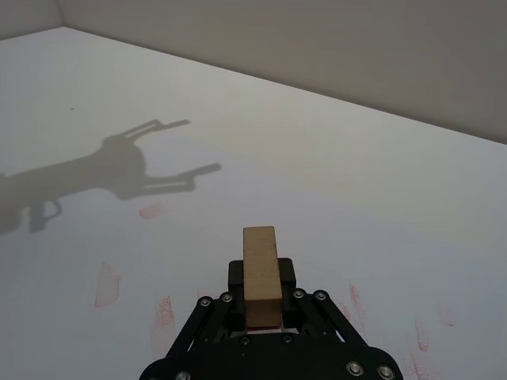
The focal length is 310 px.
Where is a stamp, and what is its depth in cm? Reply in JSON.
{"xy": [261, 273], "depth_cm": 15.3}
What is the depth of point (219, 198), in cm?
24.7
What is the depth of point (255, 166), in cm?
27.4
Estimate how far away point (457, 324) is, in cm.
17.6
